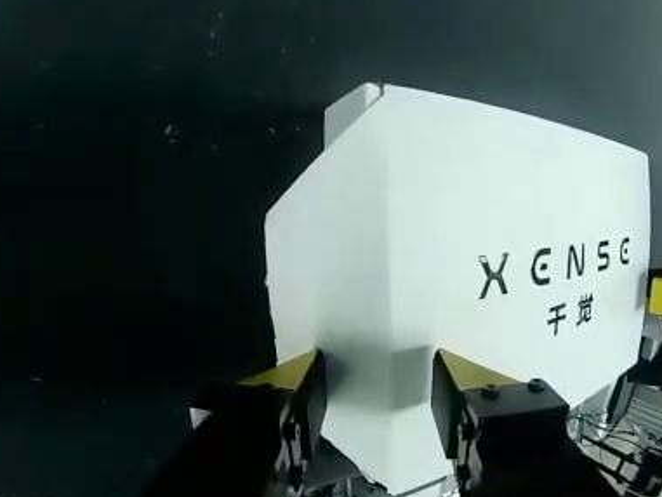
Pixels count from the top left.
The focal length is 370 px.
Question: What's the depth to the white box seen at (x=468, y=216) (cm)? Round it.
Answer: I'd estimate 11 cm.

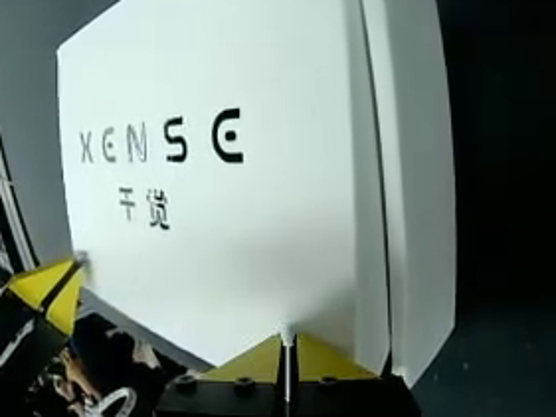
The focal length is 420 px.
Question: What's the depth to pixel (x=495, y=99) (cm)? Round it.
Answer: I'd estimate 10 cm.

